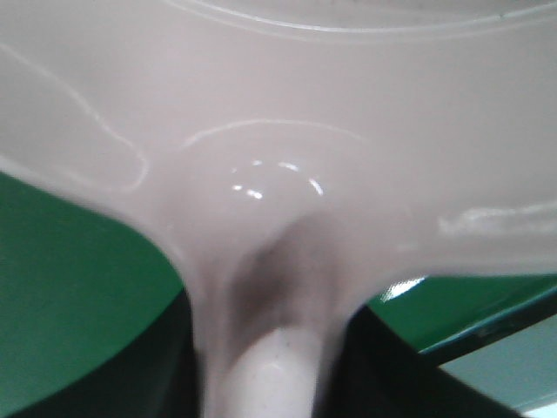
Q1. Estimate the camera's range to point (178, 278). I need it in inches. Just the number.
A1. 8.5

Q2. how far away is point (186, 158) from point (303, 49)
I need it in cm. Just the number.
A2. 4.2

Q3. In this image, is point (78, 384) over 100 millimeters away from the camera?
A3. no

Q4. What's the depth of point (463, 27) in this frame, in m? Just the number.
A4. 0.105

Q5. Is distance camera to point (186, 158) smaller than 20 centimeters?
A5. yes

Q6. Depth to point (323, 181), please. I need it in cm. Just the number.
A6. 11.5

